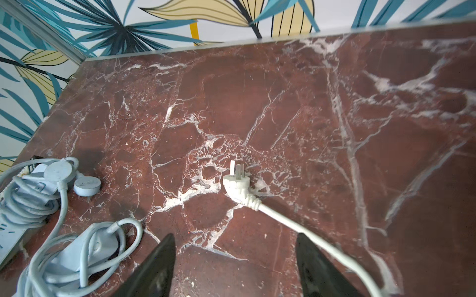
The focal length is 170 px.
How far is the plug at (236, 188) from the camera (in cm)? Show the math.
Physical size ≈ 3.1 cm
Edges: (227, 193), (249, 183)
Apparent size = √((249 − 227)² + (193 − 183)²) = 24 px
Depth = focal length × physical size ÷ apparent size = 170 × 3.1 ÷ 24 = 22.0 cm
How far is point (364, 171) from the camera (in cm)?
19.1
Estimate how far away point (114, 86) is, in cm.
43.6
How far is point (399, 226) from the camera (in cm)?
16.4
